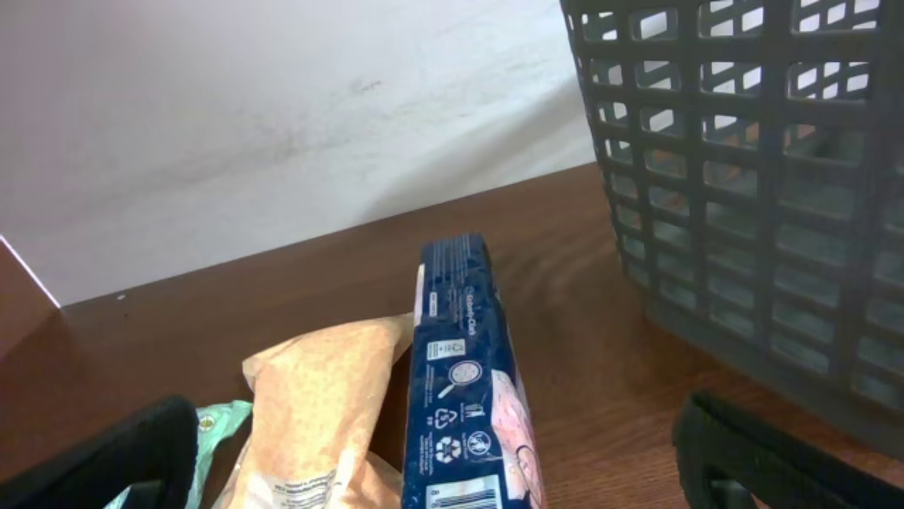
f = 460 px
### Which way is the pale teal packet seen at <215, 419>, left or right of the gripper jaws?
Going by the photo, left.

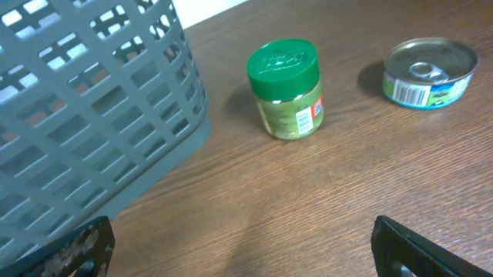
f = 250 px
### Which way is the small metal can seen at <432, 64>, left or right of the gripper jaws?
Going by the photo, right.

